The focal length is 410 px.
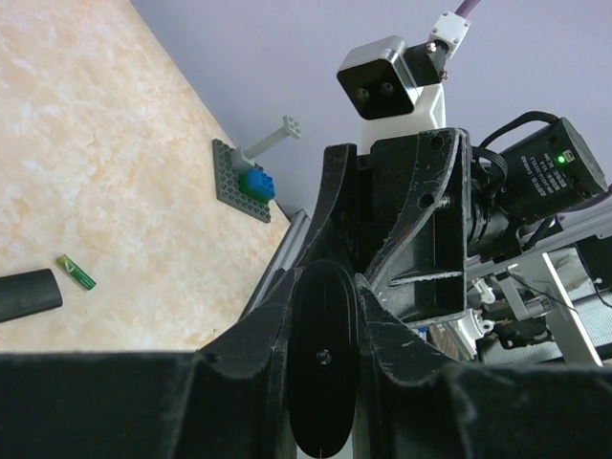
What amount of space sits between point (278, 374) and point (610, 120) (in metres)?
0.856

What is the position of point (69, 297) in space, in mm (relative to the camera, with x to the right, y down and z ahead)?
(-234, 68, 417)

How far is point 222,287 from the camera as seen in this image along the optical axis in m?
0.609

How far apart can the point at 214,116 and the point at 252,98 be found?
9.2cm

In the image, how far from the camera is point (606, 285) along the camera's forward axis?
88.0cm

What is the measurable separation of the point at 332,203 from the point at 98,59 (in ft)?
1.685

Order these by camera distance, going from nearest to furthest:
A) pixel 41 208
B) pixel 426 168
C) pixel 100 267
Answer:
1. pixel 426 168
2. pixel 41 208
3. pixel 100 267

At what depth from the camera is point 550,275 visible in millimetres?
922

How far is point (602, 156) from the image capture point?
2.416 feet

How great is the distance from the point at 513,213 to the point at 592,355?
2.775 ft

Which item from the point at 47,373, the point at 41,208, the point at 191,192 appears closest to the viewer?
the point at 47,373

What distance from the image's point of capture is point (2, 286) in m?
0.366

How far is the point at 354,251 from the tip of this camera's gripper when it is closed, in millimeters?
113

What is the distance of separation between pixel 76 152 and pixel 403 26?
54.9 centimetres

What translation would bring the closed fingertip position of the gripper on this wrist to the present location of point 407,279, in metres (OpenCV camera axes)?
(0.045, 0.006, 0.056)

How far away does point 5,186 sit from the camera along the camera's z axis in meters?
0.412

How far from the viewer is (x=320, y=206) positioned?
252mm

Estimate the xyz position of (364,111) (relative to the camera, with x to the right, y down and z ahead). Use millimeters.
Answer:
(39, -77, 267)

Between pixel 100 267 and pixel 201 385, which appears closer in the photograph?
pixel 201 385

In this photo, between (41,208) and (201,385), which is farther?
(41,208)

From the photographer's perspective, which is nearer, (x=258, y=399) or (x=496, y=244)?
(x=258, y=399)

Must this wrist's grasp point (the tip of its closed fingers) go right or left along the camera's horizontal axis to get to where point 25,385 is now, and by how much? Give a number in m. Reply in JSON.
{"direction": "left", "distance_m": 0.029}

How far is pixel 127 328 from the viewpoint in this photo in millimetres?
456

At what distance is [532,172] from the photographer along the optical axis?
0.260m

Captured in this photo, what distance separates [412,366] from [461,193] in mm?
163

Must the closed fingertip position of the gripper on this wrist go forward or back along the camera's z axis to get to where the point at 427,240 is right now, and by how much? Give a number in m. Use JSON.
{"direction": "forward", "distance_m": 0.072}

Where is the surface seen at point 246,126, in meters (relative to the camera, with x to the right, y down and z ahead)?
(-0.121, -0.211, 0.854)
